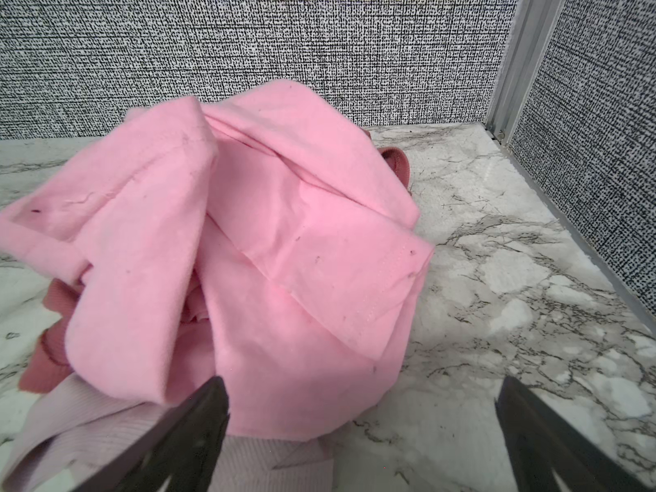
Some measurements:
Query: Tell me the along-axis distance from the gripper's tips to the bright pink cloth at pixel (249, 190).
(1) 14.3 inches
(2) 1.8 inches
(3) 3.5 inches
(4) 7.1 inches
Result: 3
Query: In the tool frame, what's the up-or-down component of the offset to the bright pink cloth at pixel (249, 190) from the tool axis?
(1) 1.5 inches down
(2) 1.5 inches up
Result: 2
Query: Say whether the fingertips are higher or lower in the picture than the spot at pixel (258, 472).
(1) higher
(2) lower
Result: 1
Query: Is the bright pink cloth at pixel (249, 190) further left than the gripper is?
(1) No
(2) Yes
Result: 2
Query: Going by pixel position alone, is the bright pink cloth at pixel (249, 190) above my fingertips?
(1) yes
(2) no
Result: 1
